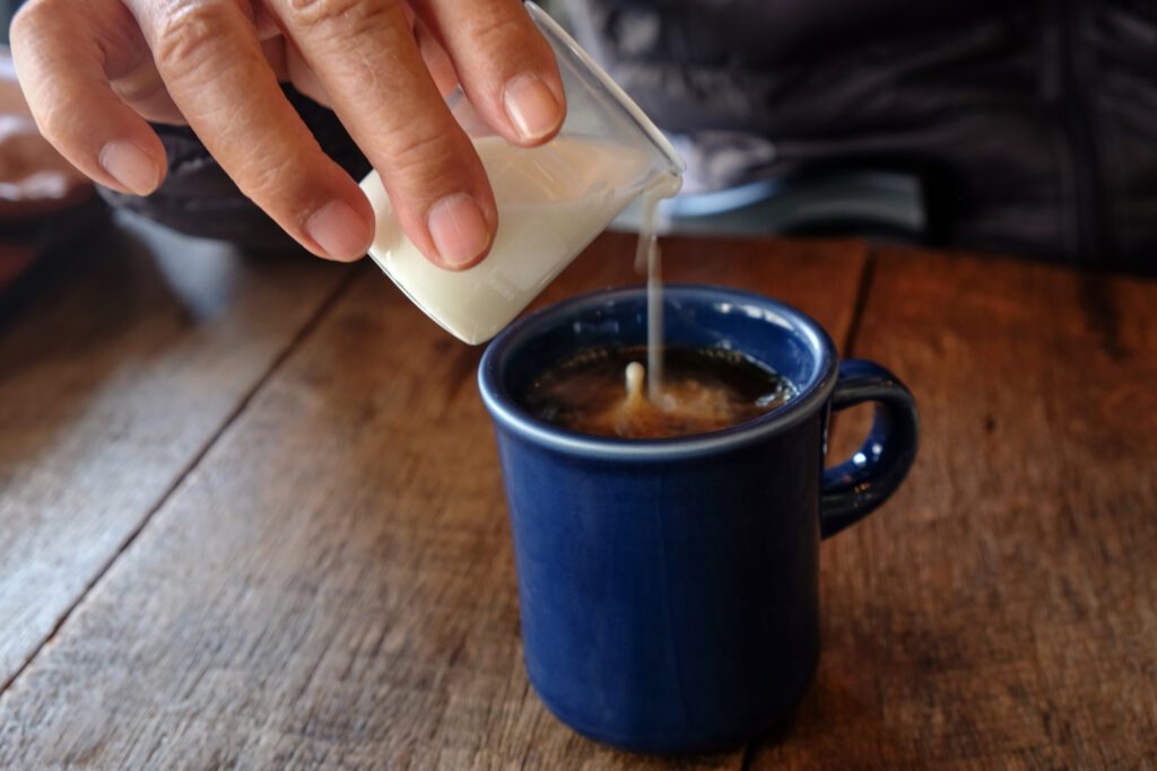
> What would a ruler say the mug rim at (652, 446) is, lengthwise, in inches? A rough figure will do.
3 inches.
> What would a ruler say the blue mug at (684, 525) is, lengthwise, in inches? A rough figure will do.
4 inches.
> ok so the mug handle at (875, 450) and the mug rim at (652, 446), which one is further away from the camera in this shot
The mug handle.
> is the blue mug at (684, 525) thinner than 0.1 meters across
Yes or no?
Yes.
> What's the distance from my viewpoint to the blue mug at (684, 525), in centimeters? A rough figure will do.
43 centimeters.
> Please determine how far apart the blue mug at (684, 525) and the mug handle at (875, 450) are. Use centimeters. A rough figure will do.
8 centimeters.
